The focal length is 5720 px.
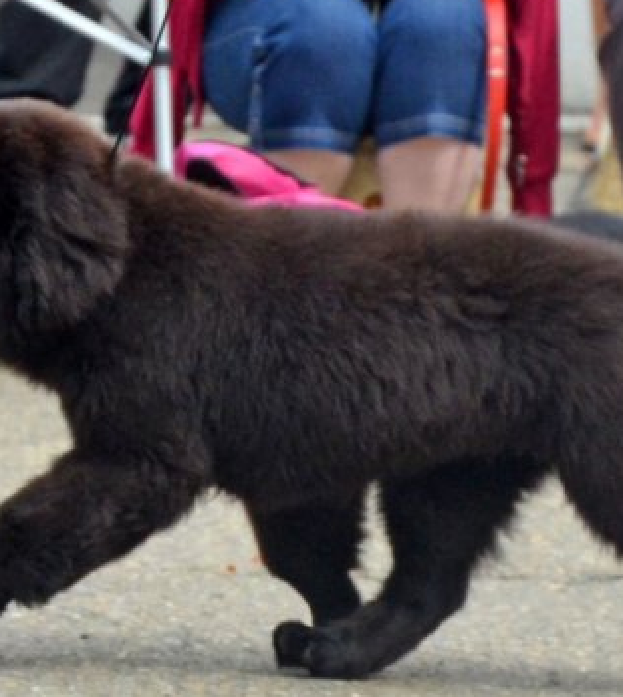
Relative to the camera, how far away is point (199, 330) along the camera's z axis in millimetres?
8605

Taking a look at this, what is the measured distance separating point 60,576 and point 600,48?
629cm

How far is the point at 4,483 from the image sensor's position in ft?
37.7

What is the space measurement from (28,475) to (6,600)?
3076mm

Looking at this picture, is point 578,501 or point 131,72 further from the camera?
point 131,72

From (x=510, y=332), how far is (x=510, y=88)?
5369 mm

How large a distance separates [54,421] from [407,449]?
4.06 meters

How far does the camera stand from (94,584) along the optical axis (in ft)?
33.2

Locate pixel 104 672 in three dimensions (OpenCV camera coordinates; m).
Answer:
(-0.32, 0.50, 8.85)

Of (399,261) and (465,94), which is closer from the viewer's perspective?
(399,261)

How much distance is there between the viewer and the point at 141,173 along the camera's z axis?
347 inches

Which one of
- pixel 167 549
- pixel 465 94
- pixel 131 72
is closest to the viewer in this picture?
pixel 167 549

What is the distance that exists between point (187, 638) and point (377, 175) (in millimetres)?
4618

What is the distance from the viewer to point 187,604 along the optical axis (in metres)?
9.93

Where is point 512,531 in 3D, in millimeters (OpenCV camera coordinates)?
(322, 292, 9162)

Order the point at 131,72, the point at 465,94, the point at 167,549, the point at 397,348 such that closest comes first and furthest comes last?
the point at 397,348, the point at 167,549, the point at 465,94, the point at 131,72

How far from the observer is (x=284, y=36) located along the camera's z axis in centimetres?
1342

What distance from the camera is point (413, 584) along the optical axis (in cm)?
904

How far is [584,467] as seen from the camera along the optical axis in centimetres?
863

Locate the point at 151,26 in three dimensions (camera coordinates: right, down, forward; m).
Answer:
(-0.42, -0.85, 15.17)

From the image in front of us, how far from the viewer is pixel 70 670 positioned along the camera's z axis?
29.1ft

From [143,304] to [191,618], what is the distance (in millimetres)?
1265

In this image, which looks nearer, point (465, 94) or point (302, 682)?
point (302, 682)
